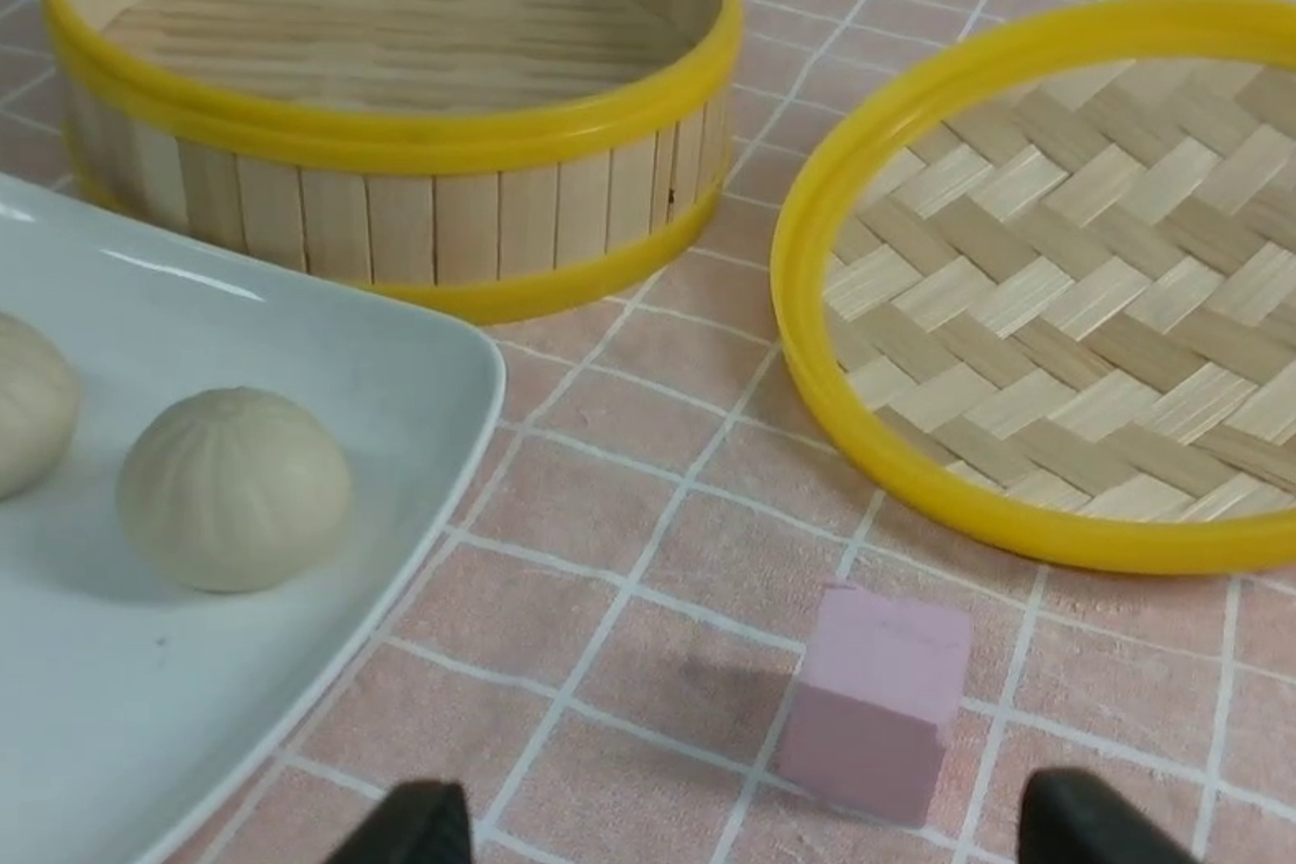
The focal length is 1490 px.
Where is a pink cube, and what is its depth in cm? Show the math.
Location: (887, 656)
Endpoints: (848, 807), (901, 600)
Size in the image = sqrt((901 - 848)**2 + (807 - 600)**2) = 214 px
Actual size ~ 4.7 cm
Depth = focal length * actual size / size in the image = 1490 * 4.7 / 214 = 32.7 cm
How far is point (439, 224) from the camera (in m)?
0.433
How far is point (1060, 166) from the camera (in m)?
0.494
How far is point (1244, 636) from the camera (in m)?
0.384
